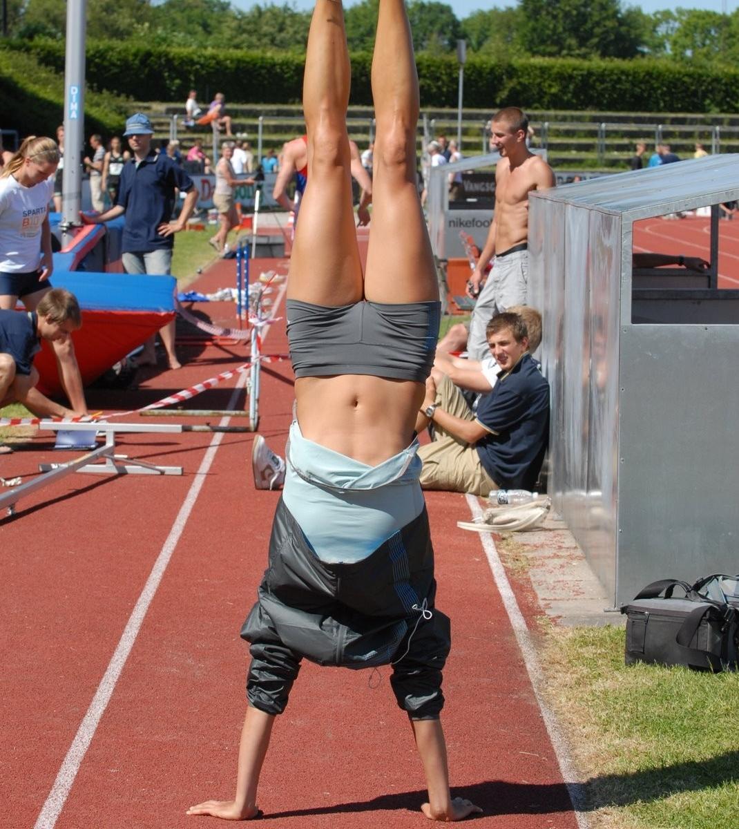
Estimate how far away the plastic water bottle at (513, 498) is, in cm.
774.6
